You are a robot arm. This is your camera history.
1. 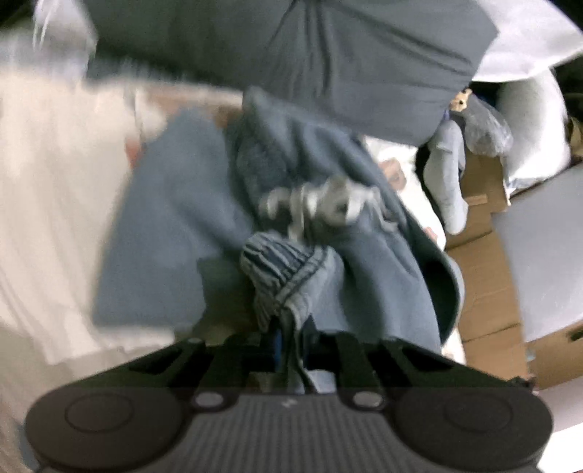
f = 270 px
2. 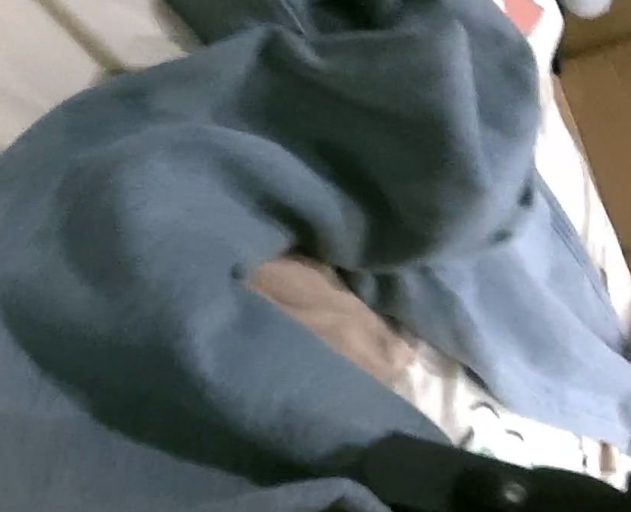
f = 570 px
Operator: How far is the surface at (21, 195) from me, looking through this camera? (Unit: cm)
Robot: around 16.0 cm
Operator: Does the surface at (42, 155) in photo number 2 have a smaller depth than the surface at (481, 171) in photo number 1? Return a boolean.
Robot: true
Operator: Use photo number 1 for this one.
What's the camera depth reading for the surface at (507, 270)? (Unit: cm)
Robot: around 60.5 cm
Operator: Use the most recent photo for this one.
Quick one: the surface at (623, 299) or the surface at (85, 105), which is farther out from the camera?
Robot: the surface at (623, 299)
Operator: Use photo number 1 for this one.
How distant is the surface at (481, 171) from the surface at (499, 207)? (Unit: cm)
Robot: around 12.7 cm
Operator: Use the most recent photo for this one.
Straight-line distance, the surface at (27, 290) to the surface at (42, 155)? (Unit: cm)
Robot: around 4.7 cm
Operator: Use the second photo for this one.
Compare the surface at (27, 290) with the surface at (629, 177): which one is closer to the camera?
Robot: the surface at (27, 290)
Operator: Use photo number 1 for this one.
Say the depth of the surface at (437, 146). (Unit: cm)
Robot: around 52.2 cm
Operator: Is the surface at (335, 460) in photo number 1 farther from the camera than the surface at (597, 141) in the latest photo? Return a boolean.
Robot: false
